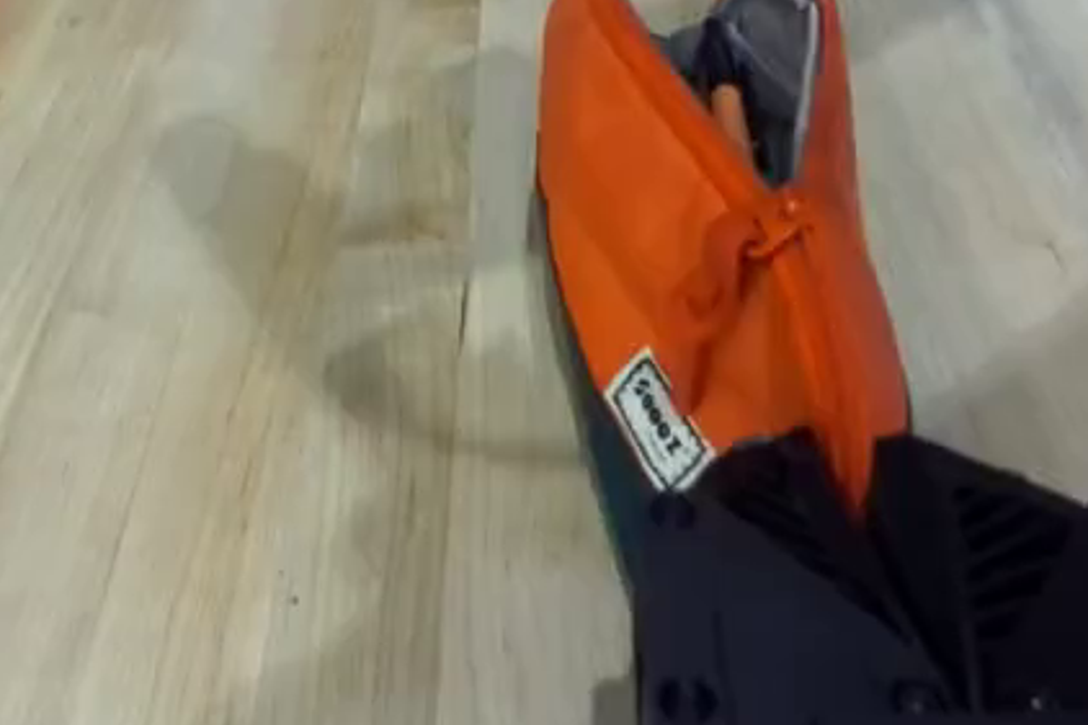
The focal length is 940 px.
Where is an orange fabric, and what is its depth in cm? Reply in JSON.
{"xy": [712, 267], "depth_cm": 20.3}
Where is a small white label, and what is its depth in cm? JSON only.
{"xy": [666, 439], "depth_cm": 21.8}
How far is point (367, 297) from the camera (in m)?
0.317
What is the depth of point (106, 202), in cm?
34.3
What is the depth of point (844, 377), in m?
0.190
